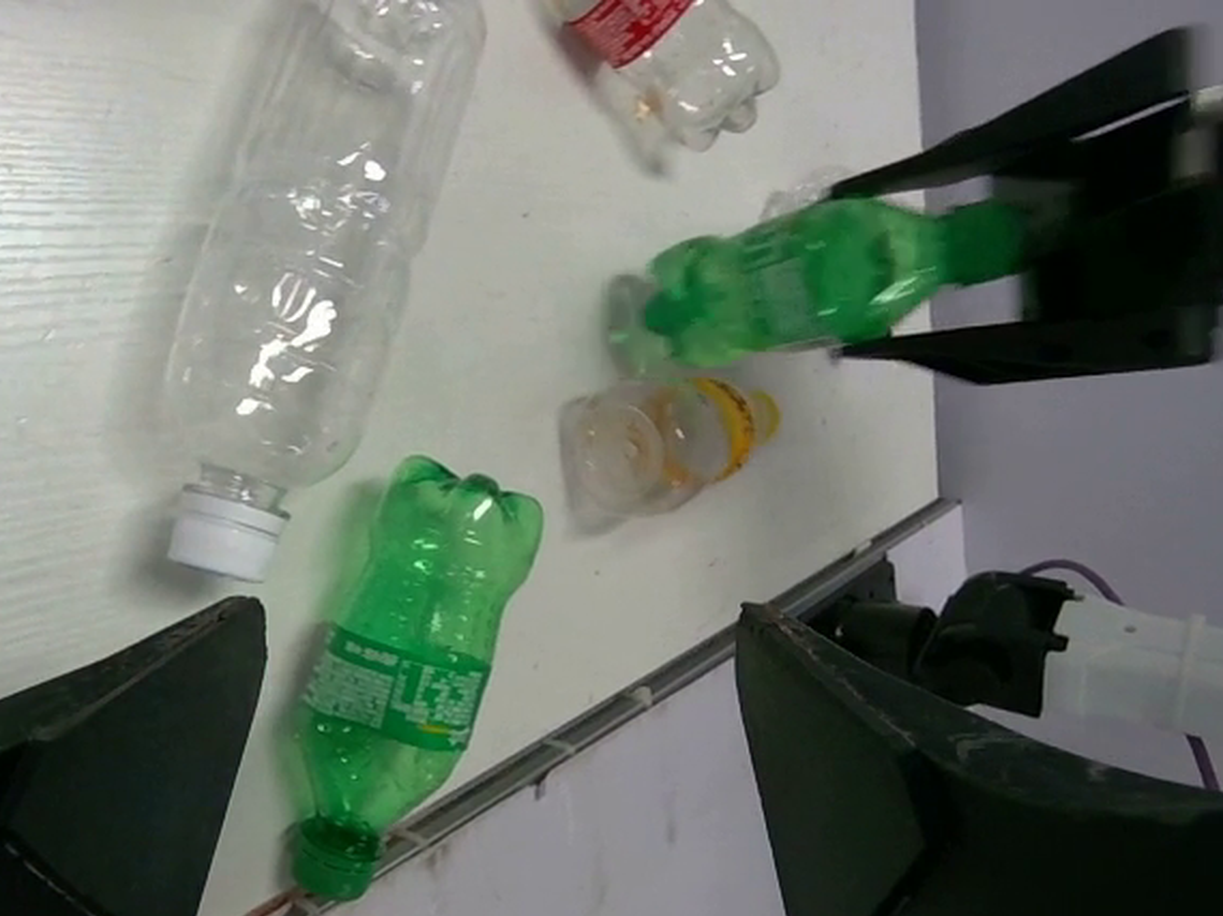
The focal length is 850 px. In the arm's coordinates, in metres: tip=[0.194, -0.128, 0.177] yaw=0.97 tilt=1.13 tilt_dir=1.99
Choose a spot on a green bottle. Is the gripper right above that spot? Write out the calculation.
Green bottle: at (835, 269)
Spot straight below the gripper: (124, 574)
Gap right in the picture: about 0.223 m
Gap up in the picture: about 0.117 m
Picture right, in the arm's axes = (cos(yaw), sin(yaw)) = (cos(0.97), sin(0.97)) = (0.565, 0.825)
Picture up, in the arm's axes = (-sin(yaw), cos(yaw)) = (-0.825, 0.565)
Move = gap right * picture right + gap up * picture up = 0.223 * (0.565, 0.825) + 0.117 * (-0.825, 0.565) = (0.029, 0.250) m
New position = tip + move = (0.194, -0.128) + (0.029, 0.250) = (0.223, 0.122) m
Distance to move = sqrt(0.029^2 + 0.250^2) = 0.252 m
Lined up (within 0.02 m)? 0.252 >= 0.02, so no
